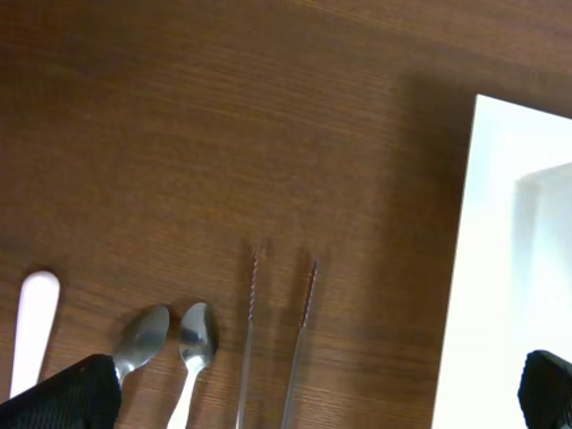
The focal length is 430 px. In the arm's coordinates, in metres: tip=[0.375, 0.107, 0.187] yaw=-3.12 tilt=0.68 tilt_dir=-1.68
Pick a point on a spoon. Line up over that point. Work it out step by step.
Spoon: at (197, 329)
Spot straight below the gripper: (289, 338)
Gap right in the image ≈ -0.060 m
Gap up in the image ≈ 0.005 m
Image right, in the arm's axes = (cos(yaw), sin(yaw)) = (cos(-3.12), sin(-3.12)) = (-1.000, -0.022)
Image up, in the arm's axes = (-sin(yaw), cos(yaw)) = (0.022, -1.000)
Move = gap right × image right + gap up × image up = -0.060 × (-1.000, -0.022) + 0.005 × (0.022, -1.000) = (0.060, -0.004) m
New position = tip + move = (0.375, 0.107) + (0.060, -0.004) = (0.435, 0.103) m
Length of the move = √(0.060² + (-0.004)²) = 0.060 m
Lined up before the move (within 0.02 m)? 0.060 ≥ 0.02, so no
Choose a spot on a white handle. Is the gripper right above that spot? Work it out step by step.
White handle: at (40, 287)
Spot straight below the gripper: (289, 338)
Gap right in the image ≈ -0.160 m
Gap up in the image ≈ 0.030 m
Image right, in the arm's axes = (cos(yaw), sin(yaw)) = (cos(-3.12), sin(-3.12)) = (-1.000, -0.022)
Image up, in the arm's axes = (-sin(yaw), cos(yaw)) = (0.022, -1.000)
Move = gap right × image right + gap up × image up = -0.160 × (-1.000, -0.022) + 0.030 × (0.022, -1.000) = (0.161, -0.026) m
New position = tip + move = (0.375, 0.107) + (0.161, -0.026) = (0.536, 0.081) m
Length of the move = √(0.161² + (-0.026)²) = 0.163 m
Lined up (within 0.02 m)? 0.163 ≥ 0.02, so no
